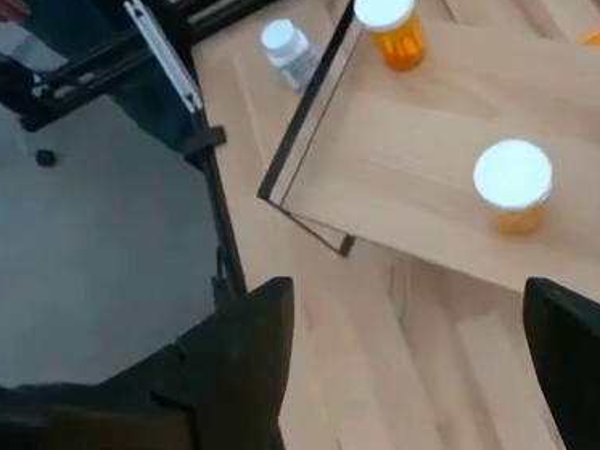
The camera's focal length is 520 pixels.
Input: Would nudging the white-capped bottle at (x=293, y=57) leftward in the camera's view give it more room from the white cap at (x=515, y=166)?
Output: yes
Input: If the arm slides the white cap at (x=515, y=166) to the right in the image, does that move it away from or toward the white-capped bottle at (x=293, y=57)?
Output: away from
Input: If this scene were split into depth-ordered layers for compositing, would the layer for the white cap at (x=515, y=166) sit above the layer for the white-capped bottle at (x=293, y=57)?
Output: yes
